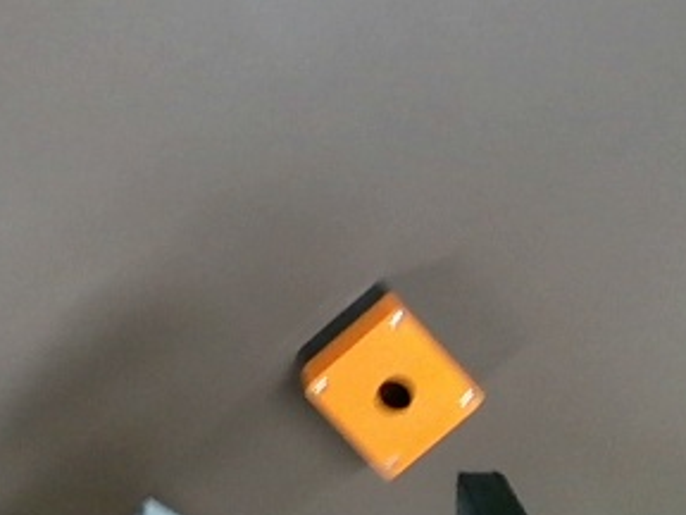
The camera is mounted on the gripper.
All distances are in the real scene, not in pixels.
Pixel (284, 39) and pixel (22, 342): distance?
10.1 inches
What depth does the camera see pixel (644, 94) at?
23.3 inches
For this image, determine the depth of pixel (22, 342).
23.0 inches
What's the distance from my viewpoint to pixel (165, 134)?
22.1 inches
Checking: how far is pixel (646, 194) from my camera right now?
23.9 inches
For this image, determine the depth of pixel (477, 303).
24.2 inches
Looking at this photo, what's the depth of pixel (444, 125)?
22.9 inches
